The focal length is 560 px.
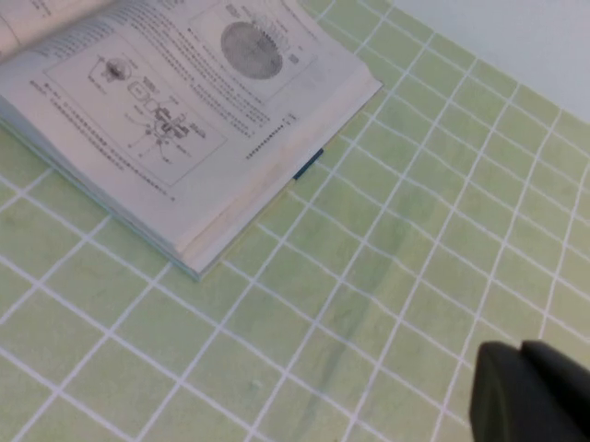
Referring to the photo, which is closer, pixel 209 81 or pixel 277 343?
pixel 277 343

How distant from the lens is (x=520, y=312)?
0.42 metres

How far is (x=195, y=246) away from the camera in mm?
358

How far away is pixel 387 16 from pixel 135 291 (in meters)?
0.39

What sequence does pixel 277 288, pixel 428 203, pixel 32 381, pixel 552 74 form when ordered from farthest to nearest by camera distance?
1. pixel 552 74
2. pixel 428 203
3. pixel 277 288
4. pixel 32 381

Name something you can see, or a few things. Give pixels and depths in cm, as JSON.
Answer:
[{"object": "book", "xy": [167, 121], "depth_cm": 39.4}]

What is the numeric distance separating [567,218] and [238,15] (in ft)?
1.10

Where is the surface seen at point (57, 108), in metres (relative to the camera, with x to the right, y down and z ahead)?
(-0.149, -0.080, 0.358)

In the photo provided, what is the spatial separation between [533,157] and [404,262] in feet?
0.68

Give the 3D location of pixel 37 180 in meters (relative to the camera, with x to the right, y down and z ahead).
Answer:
(-0.161, -0.034, 0.354)

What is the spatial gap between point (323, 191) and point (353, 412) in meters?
0.17

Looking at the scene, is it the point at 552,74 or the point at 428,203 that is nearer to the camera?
the point at 428,203

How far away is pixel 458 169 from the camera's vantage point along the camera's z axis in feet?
1.60

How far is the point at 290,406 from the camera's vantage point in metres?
0.33

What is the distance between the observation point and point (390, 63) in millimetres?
535

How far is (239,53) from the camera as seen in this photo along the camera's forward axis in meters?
0.45

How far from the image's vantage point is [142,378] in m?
0.31

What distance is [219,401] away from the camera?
0.31 metres
